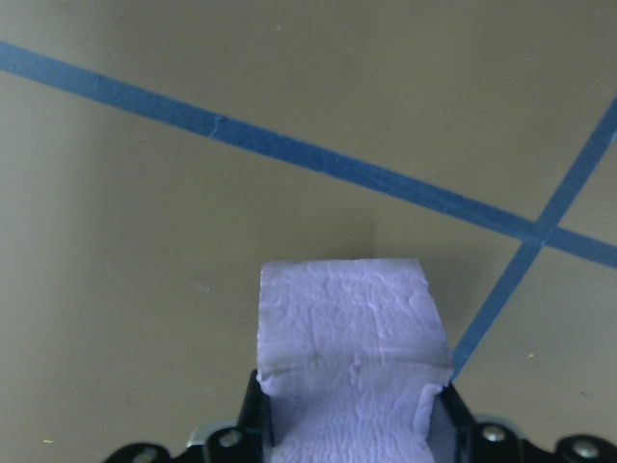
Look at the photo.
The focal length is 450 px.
Depth to the point at (574, 361), please. (Unit: centimetres) No need to be exact. Answer in JSON.
=> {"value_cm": 23}
Depth to the point at (255, 204), please. (Unit: centimetres) No need to be exact. Answer in JSON.
=> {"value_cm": 18}
Depth to the point at (107, 314), please. (Unit: centimetres) No need to be exact. Answer in JSON.
=> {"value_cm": 21}
Depth to the point at (578, 364), please. (Unit: centimetres) No need to be exact. Answer in JSON.
=> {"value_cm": 23}
Depth to the point at (288, 350), please. (Unit: centimetres) No need to be exact. Answer in JSON.
=> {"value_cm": 14}
Depth to the point at (522, 261), please. (Unit: centimetres) No need to be exact. Answer in JSON.
=> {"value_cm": 20}
Say the depth of the point at (37, 297). (Unit: centimetres) No need to be exact. Answer in JSON.
=> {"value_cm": 20}
